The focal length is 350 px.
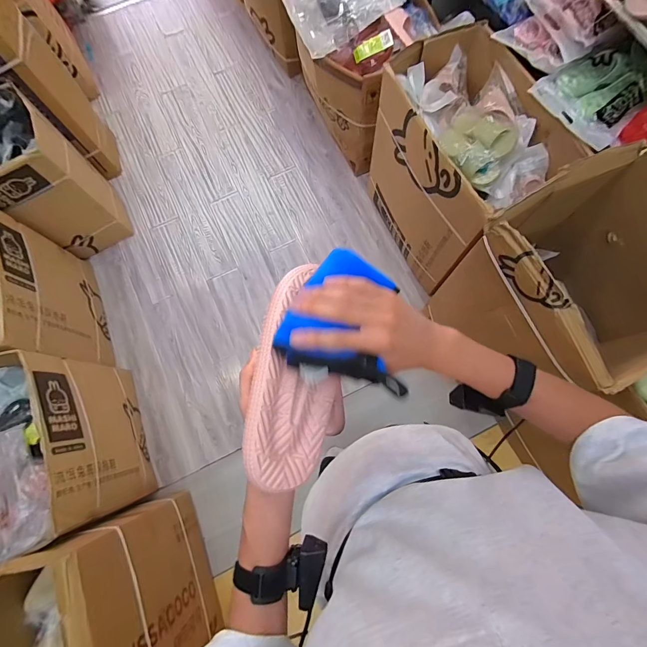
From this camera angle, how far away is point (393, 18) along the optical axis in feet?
4.376

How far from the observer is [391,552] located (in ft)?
1.107

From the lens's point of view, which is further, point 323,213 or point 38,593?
point 323,213

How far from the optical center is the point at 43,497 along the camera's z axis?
1010 mm

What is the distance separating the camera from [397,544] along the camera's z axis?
345 millimetres

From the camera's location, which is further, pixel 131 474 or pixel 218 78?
pixel 218 78

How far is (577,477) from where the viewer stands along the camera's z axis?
39.7 centimetres

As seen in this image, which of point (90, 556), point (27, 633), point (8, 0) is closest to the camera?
point (90, 556)

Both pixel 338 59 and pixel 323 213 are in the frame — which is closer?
pixel 338 59

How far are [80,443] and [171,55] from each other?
7.605 feet

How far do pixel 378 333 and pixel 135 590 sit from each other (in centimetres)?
116.4

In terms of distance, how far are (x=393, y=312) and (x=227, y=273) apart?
155.9cm

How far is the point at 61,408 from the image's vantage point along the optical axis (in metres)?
1.118

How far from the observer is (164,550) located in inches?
47.41

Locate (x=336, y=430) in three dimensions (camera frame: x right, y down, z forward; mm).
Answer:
(31, 247, 803)

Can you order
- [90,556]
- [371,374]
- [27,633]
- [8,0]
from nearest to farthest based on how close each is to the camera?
[371,374] < [90,556] < [27,633] < [8,0]

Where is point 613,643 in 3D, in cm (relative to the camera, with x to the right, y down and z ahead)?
(16.2, 17.9, 19.4)

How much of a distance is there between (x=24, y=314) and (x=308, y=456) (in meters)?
1.334

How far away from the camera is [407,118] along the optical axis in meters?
1.177

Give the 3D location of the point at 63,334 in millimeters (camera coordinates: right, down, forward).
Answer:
(-1030, 43, 1372)

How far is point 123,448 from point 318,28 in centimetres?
185.9

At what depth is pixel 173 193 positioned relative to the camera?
1920 mm

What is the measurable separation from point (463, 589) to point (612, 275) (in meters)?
1.326
